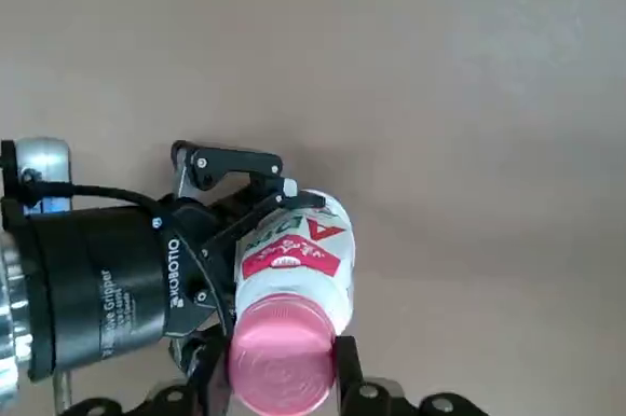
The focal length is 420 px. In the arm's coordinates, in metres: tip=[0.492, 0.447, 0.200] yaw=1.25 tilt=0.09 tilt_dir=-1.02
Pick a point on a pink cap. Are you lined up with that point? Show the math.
Pink cap: pixel (282, 370)
Going straight down, the gripper lands at: (285, 352)
Offset right in the image ≈ -0.001 m
Offset up in the image ≈ -0.001 m
Image right, in the arm's axes = (cos(yaw), sin(yaw)) = (cos(1.25), sin(1.25)) = (0.315, 0.949)
Image up, in the arm's axes = (-sin(yaw), cos(yaw)) = (-0.949, 0.315)
Move = offset right × image right + offset up × image up = -0.001 × (0.315, 0.949) + (-0.001) × (-0.949, 0.315) = (0.001, -0.001) m
Target = tip + move = (0.492, 0.447) + (0.001, -0.001) = (0.493, 0.446) m
Length of the move = √(0.001² + (-0.001)²) = 0.001 m
Lined up (within 0.02 m)? 0.001 < 0.02, so yes
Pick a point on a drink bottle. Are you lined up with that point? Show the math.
Drink bottle: pixel (297, 249)
Going straight down, the gripper lands at: (285, 352)
Offset right in the image ≈ 0.001 m
Offset up in the image ≈ 0.027 m
Image right, in the arm's axes = (cos(yaw), sin(yaw)) = (cos(1.25), sin(1.25)) = (0.315, 0.949)
Image up, in the arm's axes = (-sin(yaw), cos(yaw)) = (-0.949, 0.315)
Move = offset right × image right + offset up × image up = 0.001 × (0.315, 0.949) + 0.027 × (-0.949, 0.315) = (-0.025, 0.009) m
Target = tip + move = (0.492, 0.447) + (-0.025, 0.009) = (0.467, 0.456) m
Length of the move = √((-0.025)² + 0.009²) = 0.027 m
Lined up (within 0.02 m)? 0.027 ≥ 0.02, so no
